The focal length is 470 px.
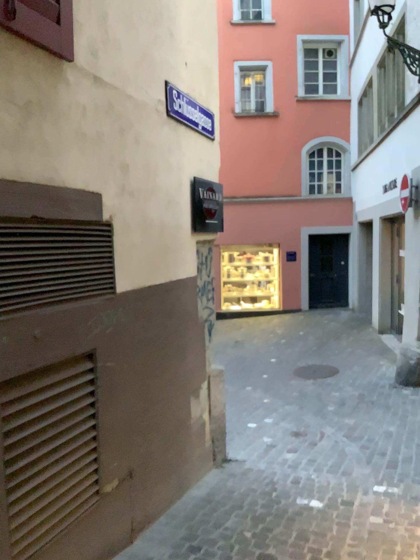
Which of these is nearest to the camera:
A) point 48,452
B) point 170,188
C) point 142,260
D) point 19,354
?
point 19,354

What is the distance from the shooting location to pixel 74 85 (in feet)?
7.00

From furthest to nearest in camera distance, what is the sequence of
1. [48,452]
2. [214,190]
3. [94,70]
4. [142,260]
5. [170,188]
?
[214,190]
[170,188]
[142,260]
[94,70]
[48,452]

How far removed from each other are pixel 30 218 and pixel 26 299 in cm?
32

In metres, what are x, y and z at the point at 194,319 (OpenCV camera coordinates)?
(-0.11, 0.35, 3.58)

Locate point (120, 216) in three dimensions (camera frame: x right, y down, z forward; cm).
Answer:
(-47, -30, 248)

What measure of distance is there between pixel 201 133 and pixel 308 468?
2.82 m

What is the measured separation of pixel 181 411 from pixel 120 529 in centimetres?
93

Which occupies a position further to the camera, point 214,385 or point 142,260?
point 214,385

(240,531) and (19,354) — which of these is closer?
(19,354)

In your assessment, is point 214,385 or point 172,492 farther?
point 214,385

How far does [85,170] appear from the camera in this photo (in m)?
2.19

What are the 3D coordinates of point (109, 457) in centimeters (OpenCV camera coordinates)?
(-51, 94, 241)

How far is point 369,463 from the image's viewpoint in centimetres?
397

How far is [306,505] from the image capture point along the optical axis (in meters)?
3.20

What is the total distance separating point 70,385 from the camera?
7.02 ft

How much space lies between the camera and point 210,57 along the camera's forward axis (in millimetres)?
3768

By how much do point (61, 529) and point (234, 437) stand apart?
2.62m

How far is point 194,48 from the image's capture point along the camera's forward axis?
3480 mm

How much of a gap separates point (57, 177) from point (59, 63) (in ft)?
1.63

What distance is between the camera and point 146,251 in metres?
2.77

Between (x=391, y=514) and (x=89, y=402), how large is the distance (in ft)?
7.28

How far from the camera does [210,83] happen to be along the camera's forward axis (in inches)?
148
